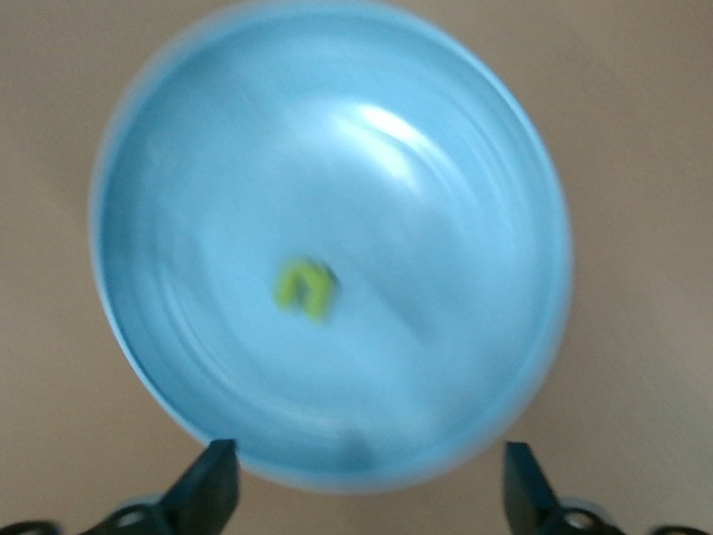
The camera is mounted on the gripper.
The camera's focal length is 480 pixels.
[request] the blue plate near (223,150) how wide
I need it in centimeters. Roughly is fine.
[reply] around 20 centimeters
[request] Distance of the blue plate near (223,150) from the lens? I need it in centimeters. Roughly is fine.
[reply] around 21 centimeters
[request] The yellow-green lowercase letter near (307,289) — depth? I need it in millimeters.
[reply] around 217 millimeters
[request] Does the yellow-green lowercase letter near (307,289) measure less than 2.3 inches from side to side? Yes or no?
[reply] yes
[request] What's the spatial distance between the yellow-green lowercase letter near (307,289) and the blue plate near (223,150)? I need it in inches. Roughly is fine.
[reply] around 3 inches
